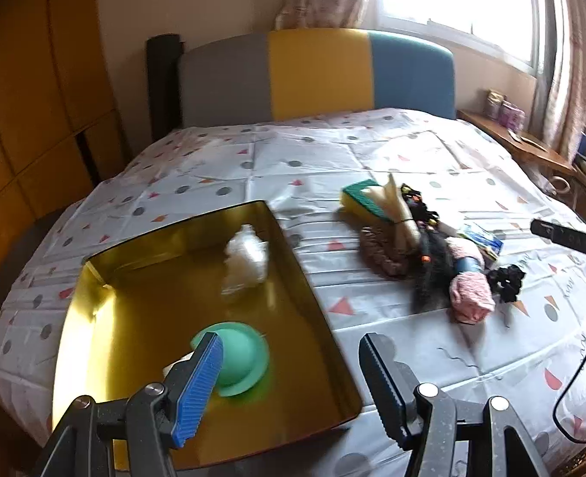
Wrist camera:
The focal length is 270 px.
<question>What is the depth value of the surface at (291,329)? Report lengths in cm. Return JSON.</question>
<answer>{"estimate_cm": 25.0}</answer>
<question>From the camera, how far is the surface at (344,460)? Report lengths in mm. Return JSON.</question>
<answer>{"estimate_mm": 149}</answer>
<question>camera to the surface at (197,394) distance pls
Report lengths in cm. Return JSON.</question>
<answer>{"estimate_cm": 7.6}</answer>
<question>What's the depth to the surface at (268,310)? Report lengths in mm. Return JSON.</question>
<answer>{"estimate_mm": 269}</answer>
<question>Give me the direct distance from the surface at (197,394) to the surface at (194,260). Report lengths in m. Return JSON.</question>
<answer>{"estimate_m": 0.280}</answer>
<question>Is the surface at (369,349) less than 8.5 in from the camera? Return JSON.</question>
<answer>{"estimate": true}</answer>
